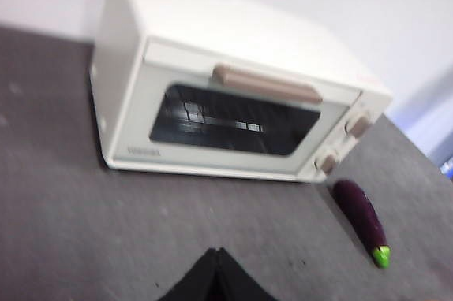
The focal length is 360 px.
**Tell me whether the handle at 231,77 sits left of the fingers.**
No

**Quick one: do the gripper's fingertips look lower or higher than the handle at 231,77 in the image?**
Lower

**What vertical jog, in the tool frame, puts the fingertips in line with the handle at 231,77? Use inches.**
1.9 inches up

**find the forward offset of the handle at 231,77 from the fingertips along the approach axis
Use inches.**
Approximately 10.5 inches

